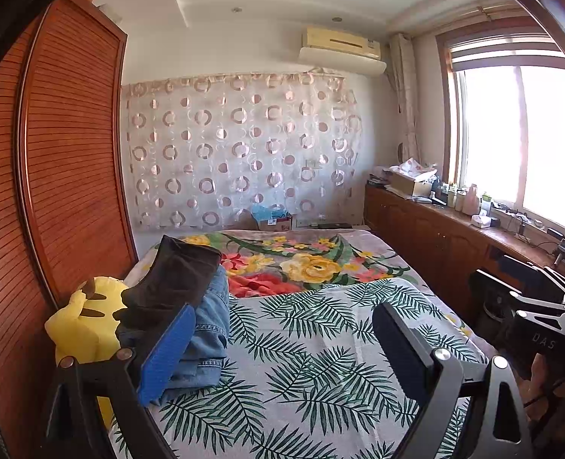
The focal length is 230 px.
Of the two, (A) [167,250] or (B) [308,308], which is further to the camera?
(B) [308,308]

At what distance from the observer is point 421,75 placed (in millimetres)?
1612

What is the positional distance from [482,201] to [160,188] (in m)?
2.64

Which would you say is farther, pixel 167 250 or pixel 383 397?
pixel 167 250

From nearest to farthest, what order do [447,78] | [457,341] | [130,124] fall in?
[457,341], [447,78], [130,124]

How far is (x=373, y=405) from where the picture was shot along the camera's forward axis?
0.812ft

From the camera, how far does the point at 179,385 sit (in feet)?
0.77

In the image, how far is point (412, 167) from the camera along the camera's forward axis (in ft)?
6.02

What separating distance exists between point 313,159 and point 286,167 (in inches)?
10.27

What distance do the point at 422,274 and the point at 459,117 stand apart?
4.571 ft

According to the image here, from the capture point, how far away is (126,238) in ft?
3.54

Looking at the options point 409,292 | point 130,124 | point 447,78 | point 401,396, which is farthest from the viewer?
point 130,124

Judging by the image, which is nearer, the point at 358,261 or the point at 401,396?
the point at 401,396

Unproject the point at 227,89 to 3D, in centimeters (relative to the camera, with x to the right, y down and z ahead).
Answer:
(-48.7, -125.3, 177.9)

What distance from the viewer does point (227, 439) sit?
0.671 ft

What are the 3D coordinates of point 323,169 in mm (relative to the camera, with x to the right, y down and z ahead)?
(382, -565, 2140)

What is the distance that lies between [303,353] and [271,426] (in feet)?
0.47

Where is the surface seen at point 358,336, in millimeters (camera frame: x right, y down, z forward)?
(140, 196, 383)

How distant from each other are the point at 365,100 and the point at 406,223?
1.30 m

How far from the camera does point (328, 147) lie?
208.6 cm

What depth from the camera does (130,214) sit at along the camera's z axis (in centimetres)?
191.6

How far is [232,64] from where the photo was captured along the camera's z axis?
1729 millimetres

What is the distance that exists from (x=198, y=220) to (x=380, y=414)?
209.2 centimetres
